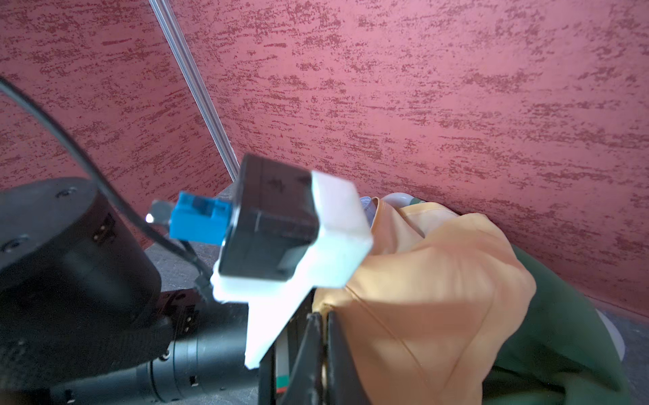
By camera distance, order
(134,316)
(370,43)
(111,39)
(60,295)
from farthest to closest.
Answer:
(111,39), (370,43), (134,316), (60,295)

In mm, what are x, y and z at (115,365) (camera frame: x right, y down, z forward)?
(-99, 77, 110)

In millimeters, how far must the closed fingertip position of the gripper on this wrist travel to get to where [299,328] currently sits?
31

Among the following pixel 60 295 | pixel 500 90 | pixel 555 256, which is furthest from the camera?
pixel 555 256

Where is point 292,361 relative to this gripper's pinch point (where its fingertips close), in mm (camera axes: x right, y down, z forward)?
(-12, 25, 16)

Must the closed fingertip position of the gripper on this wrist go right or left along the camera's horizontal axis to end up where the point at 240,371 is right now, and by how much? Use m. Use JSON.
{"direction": "left", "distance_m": 0.043}

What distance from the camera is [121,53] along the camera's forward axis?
551mm

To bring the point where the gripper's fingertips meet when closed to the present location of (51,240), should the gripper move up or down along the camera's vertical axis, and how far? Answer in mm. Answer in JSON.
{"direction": "up", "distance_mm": 36}

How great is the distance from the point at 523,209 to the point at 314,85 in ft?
1.394

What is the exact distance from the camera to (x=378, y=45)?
353 mm

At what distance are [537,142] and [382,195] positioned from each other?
277 mm

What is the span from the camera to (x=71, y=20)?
0.478 meters

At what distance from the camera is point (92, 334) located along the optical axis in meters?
0.099

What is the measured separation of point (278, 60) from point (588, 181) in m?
0.540

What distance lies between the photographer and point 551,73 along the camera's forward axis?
0.879 feet

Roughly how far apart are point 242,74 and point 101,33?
31.2 centimetres

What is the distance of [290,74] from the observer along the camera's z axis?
482 mm

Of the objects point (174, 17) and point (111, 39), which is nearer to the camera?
point (111, 39)

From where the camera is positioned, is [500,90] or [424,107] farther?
[424,107]

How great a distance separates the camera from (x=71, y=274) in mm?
88

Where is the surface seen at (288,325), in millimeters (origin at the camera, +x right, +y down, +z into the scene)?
(-17, 63, 120)

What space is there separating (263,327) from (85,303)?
7.3 cm

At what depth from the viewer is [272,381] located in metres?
0.106

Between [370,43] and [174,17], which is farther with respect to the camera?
[174,17]

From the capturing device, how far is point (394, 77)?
0.367m

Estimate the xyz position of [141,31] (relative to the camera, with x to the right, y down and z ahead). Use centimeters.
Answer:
(-44.9, -38.9, 57.2)

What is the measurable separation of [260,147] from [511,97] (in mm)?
611
